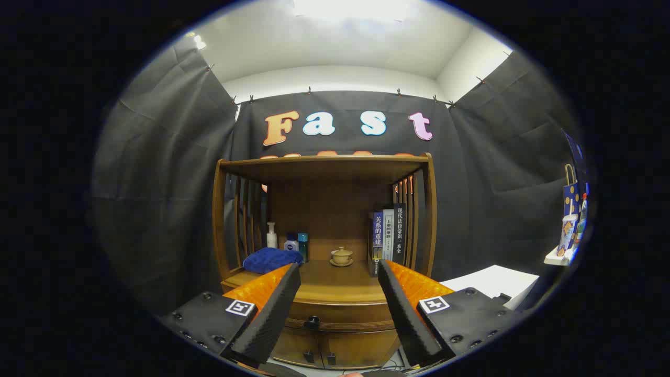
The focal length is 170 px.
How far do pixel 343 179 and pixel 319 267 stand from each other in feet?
1.33

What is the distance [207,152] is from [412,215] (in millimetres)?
1326

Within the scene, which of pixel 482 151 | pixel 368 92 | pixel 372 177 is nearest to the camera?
pixel 372 177

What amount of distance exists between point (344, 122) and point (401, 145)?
46.1 centimetres

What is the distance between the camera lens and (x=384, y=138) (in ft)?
3.67

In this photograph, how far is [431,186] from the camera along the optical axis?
1.228 ft

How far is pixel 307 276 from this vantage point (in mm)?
519

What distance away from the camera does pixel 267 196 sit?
0.76 meters

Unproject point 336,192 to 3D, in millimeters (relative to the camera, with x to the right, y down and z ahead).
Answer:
(-16, -15, 771)

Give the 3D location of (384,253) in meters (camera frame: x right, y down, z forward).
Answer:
(0.141, 0.207, 0.501)

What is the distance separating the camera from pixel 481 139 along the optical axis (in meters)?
0.88

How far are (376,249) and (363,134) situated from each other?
93.8 centimetres

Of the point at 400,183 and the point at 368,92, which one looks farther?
the point at 368,92

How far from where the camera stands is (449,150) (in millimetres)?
1062

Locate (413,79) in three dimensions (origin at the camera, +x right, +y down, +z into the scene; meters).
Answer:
(0.785, -1.414, 1.284)

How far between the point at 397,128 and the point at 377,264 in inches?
42.18

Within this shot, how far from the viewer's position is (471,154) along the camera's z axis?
97.6 centimetres

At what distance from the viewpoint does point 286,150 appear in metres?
1.17

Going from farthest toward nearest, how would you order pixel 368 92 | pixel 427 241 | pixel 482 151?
pixel 368 92 → pixel 482 151 → pixel 427 241

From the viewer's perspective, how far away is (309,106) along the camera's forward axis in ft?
4.03

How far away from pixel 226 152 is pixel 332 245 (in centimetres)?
121.0

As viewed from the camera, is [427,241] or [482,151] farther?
[482,151]

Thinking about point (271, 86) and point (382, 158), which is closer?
point (382, 158)
